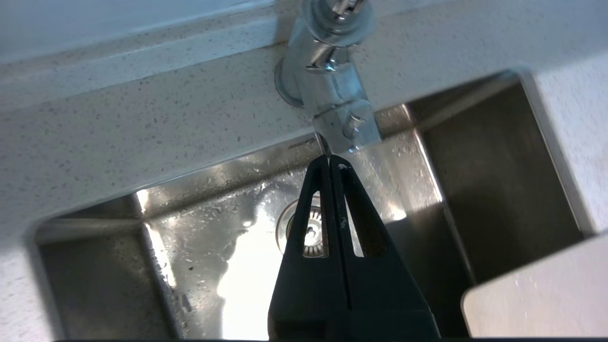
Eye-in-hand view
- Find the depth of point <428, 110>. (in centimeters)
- I'd say 46.7 centimeters.
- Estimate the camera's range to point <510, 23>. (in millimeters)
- That's 381 millimeters.
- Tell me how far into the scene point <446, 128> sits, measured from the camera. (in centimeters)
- That's 46.1 centimeters.
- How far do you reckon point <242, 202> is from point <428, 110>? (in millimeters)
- I'd say 332 millimeters.
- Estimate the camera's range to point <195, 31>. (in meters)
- Close to 0.266 meters.
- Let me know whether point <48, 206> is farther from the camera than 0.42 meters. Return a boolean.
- false
